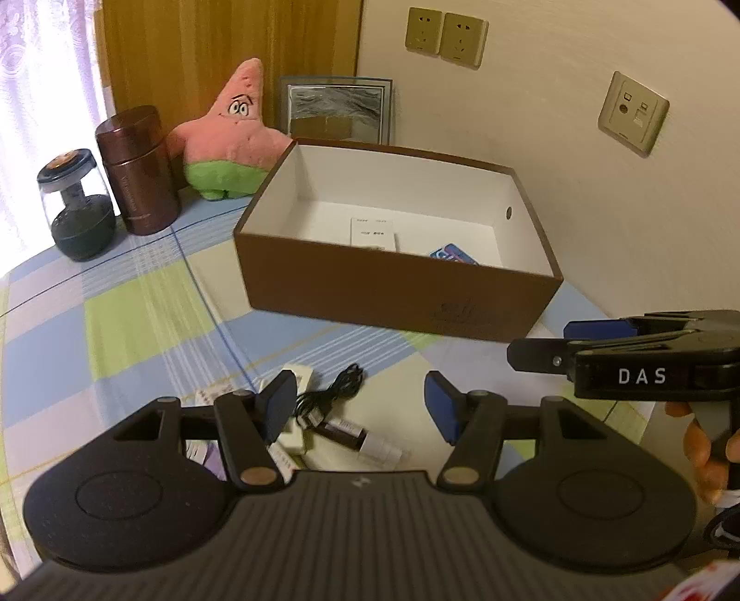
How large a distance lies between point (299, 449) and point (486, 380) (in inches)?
8.45

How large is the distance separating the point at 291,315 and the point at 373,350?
0.344 ft

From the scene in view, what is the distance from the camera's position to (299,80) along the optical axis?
551 millimetres

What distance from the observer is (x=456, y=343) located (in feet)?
1.287

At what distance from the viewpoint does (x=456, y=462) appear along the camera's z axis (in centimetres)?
6.6

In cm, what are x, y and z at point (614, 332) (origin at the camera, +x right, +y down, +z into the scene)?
(16.5, 2.4, 18.0)

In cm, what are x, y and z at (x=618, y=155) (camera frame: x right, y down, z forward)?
(33.9, -18.5, 33.5)

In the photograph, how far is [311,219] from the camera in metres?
0.523

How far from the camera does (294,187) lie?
513mm

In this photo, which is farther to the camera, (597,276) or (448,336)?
(597,276)

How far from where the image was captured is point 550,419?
0.077 metres

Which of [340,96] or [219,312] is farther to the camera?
[340,96]

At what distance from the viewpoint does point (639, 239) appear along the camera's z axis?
35.5 cm

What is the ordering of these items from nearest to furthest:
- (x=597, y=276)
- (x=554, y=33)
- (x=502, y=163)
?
(x=554, y=33) → (x=597, y=276) → (x=502, y=163)

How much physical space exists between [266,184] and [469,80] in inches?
14.63

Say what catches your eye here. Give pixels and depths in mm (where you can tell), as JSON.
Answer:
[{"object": "dark glass jar", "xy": [79, 207]}, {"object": "brown canister", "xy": [137, 175], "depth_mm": 410}, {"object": "coiled black cable", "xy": [331, 393]}, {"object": "checked tablecloth", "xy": [139, 323], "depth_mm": 368}, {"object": "brown box", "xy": [398, 295], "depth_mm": 352}, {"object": "white label", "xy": [346, 426], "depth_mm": 295}]

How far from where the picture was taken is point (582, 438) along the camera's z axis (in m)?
0.071

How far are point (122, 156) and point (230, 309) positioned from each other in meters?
0.285
